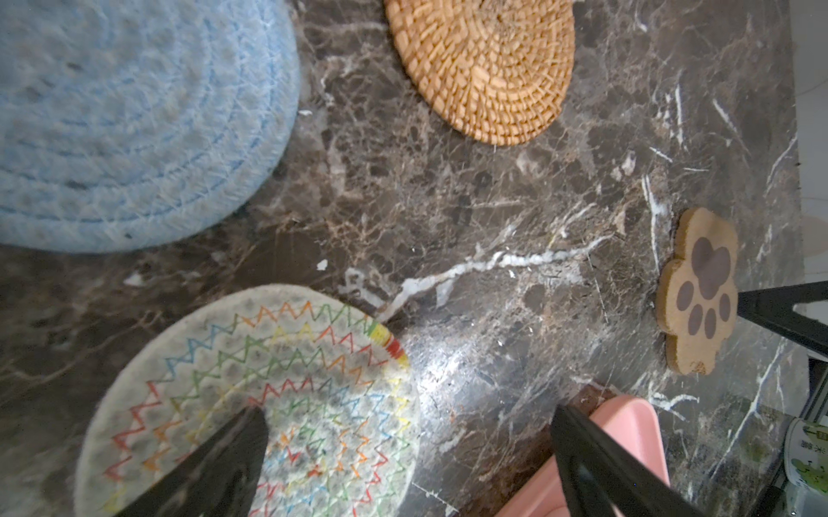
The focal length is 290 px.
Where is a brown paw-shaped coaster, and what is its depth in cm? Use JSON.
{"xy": [697, 297], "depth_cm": 22.5}
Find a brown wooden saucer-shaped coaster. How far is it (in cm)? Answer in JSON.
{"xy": [487, 54], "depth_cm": 13.0}
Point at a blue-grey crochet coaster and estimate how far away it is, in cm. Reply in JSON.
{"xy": [151, 92], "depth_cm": 8.1}
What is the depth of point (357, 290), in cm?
11.6
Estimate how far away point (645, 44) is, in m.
0.19
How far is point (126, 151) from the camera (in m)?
0.08
